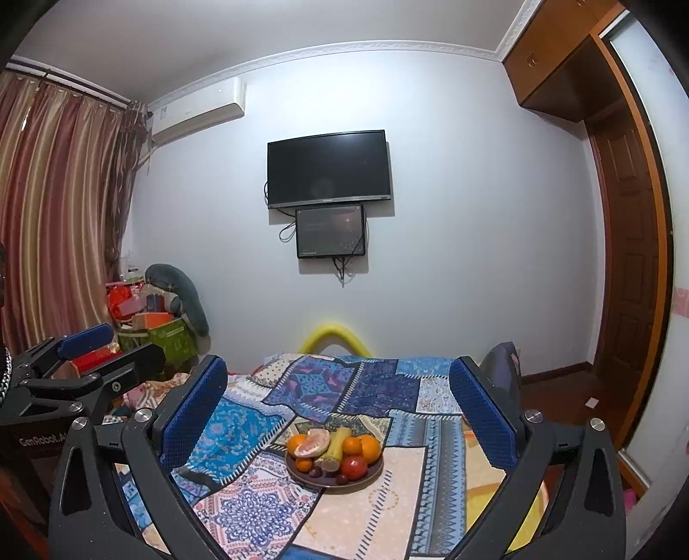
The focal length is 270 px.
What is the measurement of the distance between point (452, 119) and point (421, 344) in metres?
1.448

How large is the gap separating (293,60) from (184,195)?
128.8 centimetres

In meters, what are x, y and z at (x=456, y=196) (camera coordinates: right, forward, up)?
(0.707, 1.407, 0.528)

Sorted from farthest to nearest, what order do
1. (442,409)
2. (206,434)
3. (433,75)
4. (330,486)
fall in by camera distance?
(433,75), (442,409), (206,434), (330,486)

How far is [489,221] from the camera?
139.5 cm

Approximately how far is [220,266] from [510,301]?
1897 millimetres

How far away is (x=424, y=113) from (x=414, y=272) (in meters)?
1.017

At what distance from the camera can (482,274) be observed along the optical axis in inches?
56.76

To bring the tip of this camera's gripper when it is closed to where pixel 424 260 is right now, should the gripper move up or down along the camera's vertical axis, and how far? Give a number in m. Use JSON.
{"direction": "up", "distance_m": 0.181}

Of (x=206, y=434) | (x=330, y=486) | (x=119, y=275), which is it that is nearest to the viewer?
(x=330, y=486)

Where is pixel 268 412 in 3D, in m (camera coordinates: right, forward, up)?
(-0.175, 0.616, -0.326)

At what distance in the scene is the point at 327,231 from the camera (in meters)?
1.464

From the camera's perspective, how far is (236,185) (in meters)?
1.578

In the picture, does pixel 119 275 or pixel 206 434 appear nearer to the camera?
pixel 206 434

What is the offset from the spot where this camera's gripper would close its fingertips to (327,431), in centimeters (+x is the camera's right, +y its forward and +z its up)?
(-2.1, 35.2, -25.9)

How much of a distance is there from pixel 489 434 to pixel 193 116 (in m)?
2.120

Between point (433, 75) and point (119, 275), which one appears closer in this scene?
point (433, 75)

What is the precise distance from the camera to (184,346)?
1560 millimetres

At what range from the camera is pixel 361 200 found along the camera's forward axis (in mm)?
1428

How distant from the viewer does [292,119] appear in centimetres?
147.4

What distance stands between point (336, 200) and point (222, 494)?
140.6cm

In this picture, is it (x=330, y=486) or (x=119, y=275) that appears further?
(x=119, y=275)

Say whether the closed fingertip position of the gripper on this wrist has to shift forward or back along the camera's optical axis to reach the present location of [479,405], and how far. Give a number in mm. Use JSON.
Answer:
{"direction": "back", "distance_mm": 51}

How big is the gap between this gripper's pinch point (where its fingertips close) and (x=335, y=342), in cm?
148.9

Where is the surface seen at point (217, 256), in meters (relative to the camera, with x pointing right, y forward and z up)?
(-0.798, 1.649, 0.195)

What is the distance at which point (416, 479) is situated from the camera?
0.379 meters

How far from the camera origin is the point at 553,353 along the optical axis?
4.689 feet
